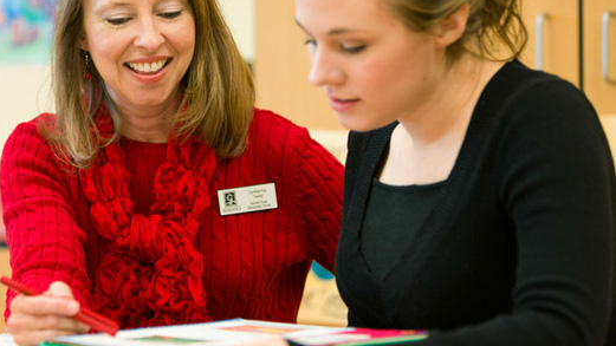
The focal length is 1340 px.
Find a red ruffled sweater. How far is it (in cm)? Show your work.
Location: (225, 242)
Edges: (5, 214), (338, 223)
Span in the image = √((338 − 5)² + (223 − 214)²) = 333 px
Physical span ≈ 43.8 cm
Depth = focal length × physical span ÷ span in the image = 1340 × 43.8 ÷ 333 = 176.3 cm
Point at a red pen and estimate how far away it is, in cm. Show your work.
Location: (79, 315)
Edges: (0, 279), (117, 330)
Span in the image = √((117 − 0)² + (330 − 279)²) = 128 px
Physical span ≈ 13.1 cm
Depth = focal length × physical span ÷ span in the image = 1340 × 13.1 ÷ 128 = 137.1 cm
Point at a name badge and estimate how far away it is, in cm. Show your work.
Location: (247, 198)
Edges: (219, 203), (276, 195)
Span in the image = √((276 − 219)² + (203 − 195)²) = 58 px
Physical span ≈ 7.6 cm
Depth = focal length × physical span ÷ span in the image = 1340 × 7.6 ÷ 58 = 175.6 cm
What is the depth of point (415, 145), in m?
1.46
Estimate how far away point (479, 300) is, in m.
1.36
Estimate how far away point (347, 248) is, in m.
1.50
